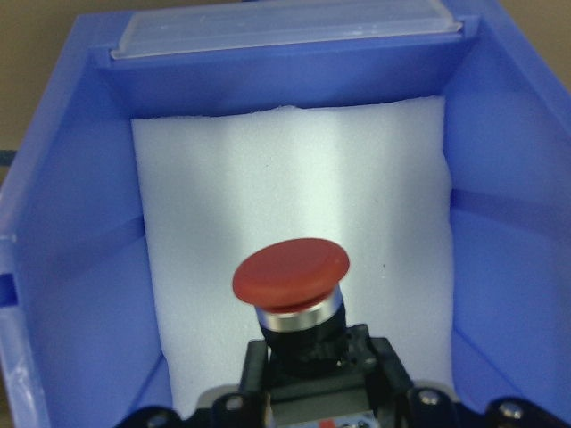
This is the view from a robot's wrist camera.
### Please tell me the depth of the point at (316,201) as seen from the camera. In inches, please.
9.8

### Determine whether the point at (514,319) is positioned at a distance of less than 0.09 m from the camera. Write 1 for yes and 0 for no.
0

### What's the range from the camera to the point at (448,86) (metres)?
0.235

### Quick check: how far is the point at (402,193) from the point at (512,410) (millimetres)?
160

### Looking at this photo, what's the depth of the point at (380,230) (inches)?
9.9

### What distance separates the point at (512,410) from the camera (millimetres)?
102

